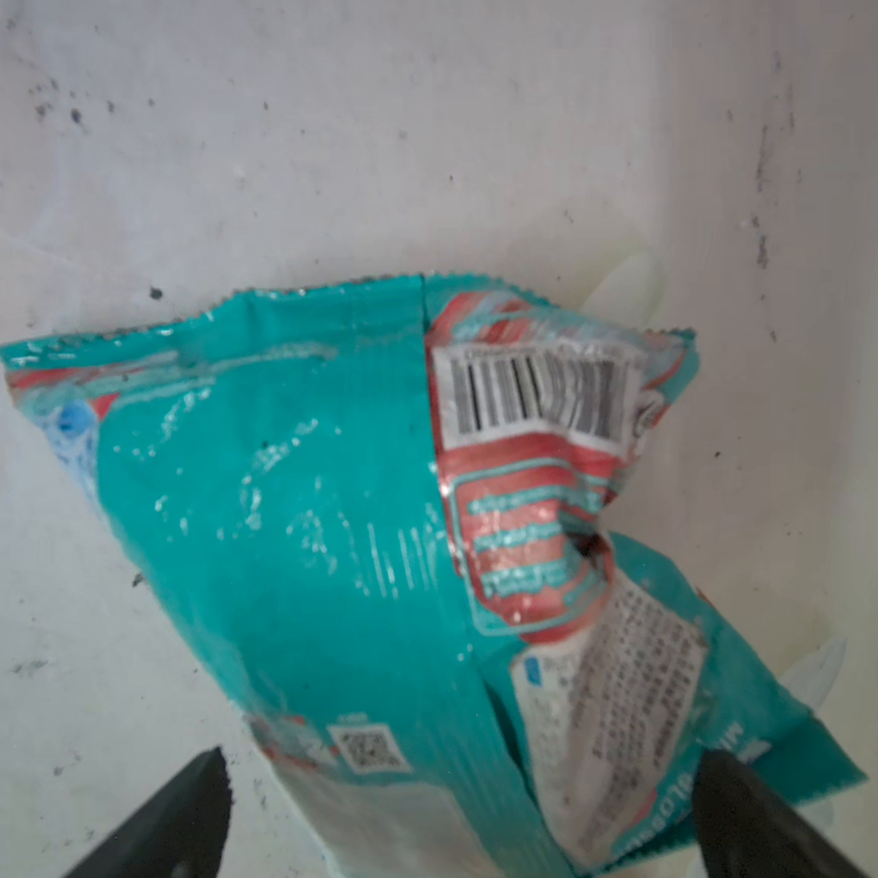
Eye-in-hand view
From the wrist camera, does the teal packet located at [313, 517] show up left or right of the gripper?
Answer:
left
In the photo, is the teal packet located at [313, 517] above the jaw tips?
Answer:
yes
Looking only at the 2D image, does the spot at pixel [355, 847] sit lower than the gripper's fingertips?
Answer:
yes
